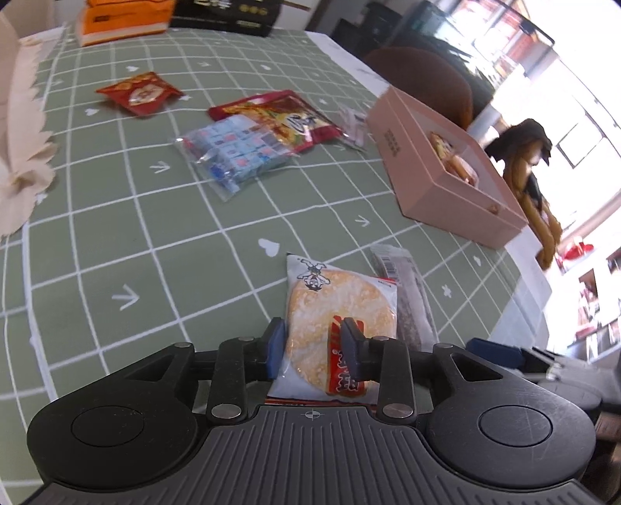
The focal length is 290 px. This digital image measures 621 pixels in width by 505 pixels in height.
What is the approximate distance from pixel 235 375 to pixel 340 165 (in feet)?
0.84

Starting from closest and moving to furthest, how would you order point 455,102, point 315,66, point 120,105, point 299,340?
point 299,340 < point 120,105 < point 315,66 < point 455,102

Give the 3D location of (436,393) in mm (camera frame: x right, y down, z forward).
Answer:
(39, 42, 76)

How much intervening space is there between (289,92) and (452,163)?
0.792 ft

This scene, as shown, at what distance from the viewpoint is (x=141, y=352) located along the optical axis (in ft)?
0.42

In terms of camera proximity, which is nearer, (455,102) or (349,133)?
(349,133)

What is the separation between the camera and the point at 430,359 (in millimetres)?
88

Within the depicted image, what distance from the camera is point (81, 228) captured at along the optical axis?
14.2 cm

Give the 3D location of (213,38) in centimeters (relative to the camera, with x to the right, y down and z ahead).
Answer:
(-16.4, -37.0, 36.9)

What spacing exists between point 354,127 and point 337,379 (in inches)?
11.95

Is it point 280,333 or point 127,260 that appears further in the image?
point 127,260

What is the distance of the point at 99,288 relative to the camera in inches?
5.18

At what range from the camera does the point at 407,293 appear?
23.1 cm

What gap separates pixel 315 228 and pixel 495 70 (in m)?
2.32

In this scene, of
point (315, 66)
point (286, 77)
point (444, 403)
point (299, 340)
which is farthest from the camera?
point (315, 66)

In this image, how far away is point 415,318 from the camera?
0.22 m

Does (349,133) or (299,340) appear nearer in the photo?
(299,340)

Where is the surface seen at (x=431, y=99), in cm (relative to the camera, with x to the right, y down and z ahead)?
(44.4, -58.0, 89.0)

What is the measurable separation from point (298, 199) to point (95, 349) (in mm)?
185

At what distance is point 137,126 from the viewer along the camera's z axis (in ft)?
0.67

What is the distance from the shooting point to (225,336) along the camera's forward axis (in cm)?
15.3

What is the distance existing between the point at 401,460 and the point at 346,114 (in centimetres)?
39.9

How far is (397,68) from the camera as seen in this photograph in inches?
37.00
